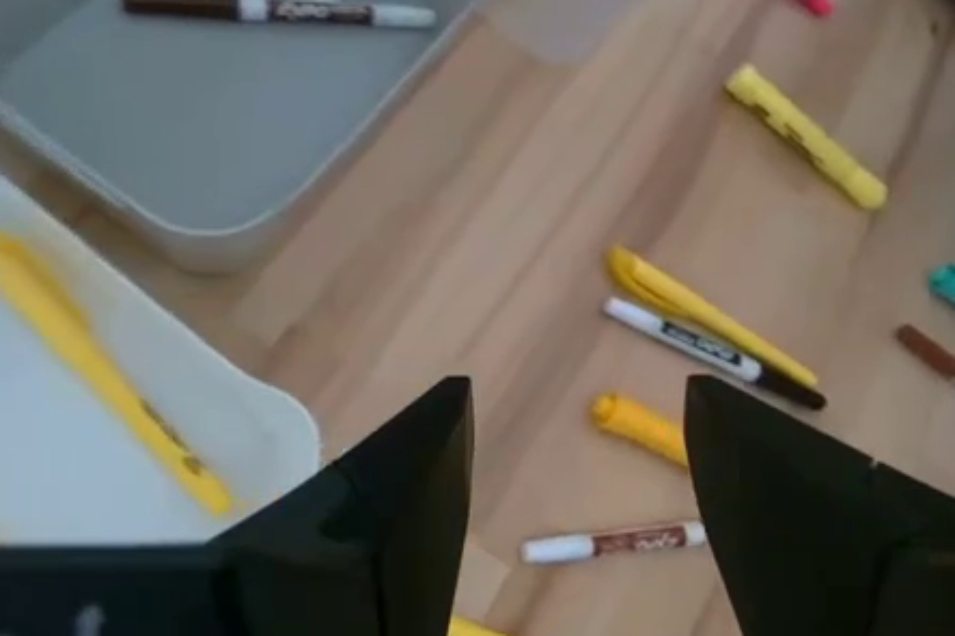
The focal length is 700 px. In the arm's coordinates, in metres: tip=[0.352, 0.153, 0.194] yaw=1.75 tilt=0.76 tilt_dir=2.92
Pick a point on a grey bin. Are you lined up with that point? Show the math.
Grey bin: at (236, 134)
Going straight down, the gripper lands at: (381, 488)
Error right in the image: about -0.074 m
Error up in the image: about 0.146 m
Image right, in the arm's axes = (cos(yaw), sin(yaw)) = (cos(1.75), sin(1.75)) = (-0.178, 0.984)
Image up, in the arm's axes = (-sin(yaw), cos(yaw)) = (-0.984, -0.178)
Move = error right * image right + error up * image up = -0.074 * (-0.178, 0.984) + 0.146 * (-0.984, -0.178) = (-0.130, -0.099) m
Goal = tip + move = (0.352, 0.153) + (-0.130, -0.099) = (0.222, 0.054) m
Length of the move = sqrt((-0.130)^2 + (-0.099)^2) = 0.163 m
Lined up (within 0.02 m)? 0.163 >= 0.02, so no
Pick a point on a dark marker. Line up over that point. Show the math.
Dark marker: at (277, 9)
Going straight down, the gripper lands at: (381, 488)
Error right in the image: about -0.064 m
Error up in the image: about 0.207 m
Image right, in the arm's axes = (cos(yaw), sin(yaw)) = (cos(1.75), sin(1.75)) = (-0.178, 0.984)
Image up, in the arm's axes = (-sin(yaw), cos(yaw)) = (-0.984, -0.178)
Move = error right * image right + error up * image up = -0.064 * (-0.178, 0.984) + 0.207 * (-0.984, -0.178) = (-0.192, -0.100) m
Goal = tip + move = (0.352, 0.153) + (-0.192, -0.100) = (0.160, 0.053) m
Length of the move = sqrt((-0.192)^2 + (-0.100)^2) = 0.216 m
Lined up before moving (within 0.02 m)? 0.216 >= 0.02, so no
